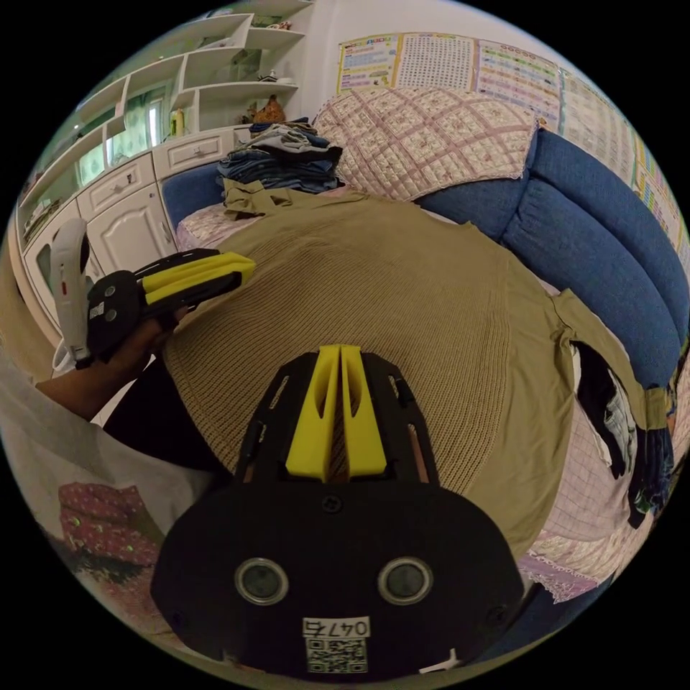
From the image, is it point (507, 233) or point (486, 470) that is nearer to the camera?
point (486, 470)

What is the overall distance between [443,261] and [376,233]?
0.29 m

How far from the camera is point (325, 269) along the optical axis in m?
0.54

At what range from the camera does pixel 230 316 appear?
15.51 inches

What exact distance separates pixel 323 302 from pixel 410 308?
0.21 meters

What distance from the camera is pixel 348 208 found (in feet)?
2.96

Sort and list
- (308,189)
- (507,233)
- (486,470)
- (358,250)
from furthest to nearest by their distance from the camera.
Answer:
(308,189), (507,233), (358,250), (486,470)

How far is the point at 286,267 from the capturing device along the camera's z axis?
1.704 ft

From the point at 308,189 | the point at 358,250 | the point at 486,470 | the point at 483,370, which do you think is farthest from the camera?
the point at 308,189

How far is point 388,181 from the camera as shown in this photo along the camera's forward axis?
996mm

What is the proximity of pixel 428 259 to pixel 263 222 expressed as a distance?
2.370 feet

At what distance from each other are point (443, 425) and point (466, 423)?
0.05 m

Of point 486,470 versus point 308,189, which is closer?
point 486,470

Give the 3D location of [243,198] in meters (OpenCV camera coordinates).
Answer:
(-0.539, -0.799, 0.792)

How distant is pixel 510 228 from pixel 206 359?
1.44m

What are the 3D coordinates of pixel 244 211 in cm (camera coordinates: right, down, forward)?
(-52.2, -71.5, 81.3)

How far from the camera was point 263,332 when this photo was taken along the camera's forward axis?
0.39m

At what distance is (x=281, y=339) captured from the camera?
384mm

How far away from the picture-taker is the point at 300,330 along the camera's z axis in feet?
1.32

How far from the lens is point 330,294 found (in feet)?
1.57

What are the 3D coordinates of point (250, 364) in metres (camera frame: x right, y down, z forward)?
(-0.173, 0.021, 0.339)

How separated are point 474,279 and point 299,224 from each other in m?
0.70

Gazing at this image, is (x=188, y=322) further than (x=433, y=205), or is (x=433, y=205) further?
(x=433, y=205)
